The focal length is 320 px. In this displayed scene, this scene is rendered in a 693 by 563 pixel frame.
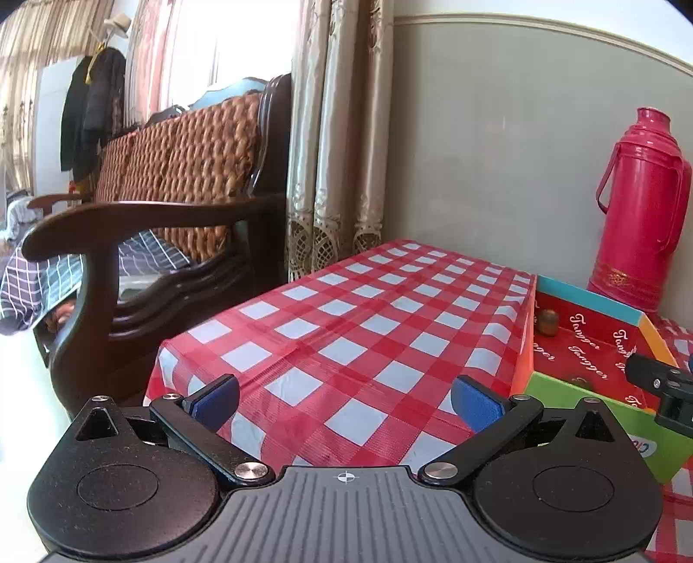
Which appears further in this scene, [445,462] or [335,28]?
[335,28]

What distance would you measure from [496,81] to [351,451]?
677 millimetres

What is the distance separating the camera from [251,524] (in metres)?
0.045

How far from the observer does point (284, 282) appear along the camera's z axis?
2.606 feet

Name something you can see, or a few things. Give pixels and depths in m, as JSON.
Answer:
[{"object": "checked tablecloth", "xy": [347, 329], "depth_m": 0.307}]

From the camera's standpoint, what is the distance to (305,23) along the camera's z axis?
515 millimetres

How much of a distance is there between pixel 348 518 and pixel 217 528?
0.076ft

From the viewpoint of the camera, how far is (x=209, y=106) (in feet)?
2.539

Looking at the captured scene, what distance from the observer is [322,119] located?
1.831 ft

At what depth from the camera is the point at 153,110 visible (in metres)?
1.278

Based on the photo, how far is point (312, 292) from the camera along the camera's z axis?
1.244 ft

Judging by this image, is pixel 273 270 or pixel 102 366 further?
pixel 273 270

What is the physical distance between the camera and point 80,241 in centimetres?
36.1

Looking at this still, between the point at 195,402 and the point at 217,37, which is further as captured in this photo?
the point at 217,37

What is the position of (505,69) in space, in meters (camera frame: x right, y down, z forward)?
(0.315, -0.457, 0.465)

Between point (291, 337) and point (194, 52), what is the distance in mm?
1551

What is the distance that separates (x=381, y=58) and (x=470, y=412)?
2.203 ft

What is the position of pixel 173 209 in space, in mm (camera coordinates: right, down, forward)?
(-303, -156, 491)
